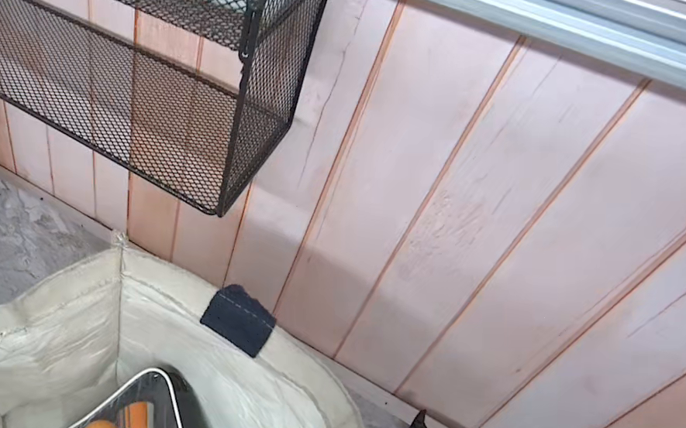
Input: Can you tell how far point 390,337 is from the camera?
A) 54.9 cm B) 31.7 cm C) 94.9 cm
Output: A
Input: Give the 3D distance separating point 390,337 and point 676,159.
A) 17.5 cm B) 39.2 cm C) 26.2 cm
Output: C
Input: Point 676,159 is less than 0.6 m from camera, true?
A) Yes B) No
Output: A
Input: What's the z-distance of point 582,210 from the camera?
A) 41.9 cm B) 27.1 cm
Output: A
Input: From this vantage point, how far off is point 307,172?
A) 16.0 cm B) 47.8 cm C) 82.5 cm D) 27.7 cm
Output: B
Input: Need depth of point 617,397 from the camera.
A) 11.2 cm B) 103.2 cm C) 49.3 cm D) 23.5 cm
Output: C
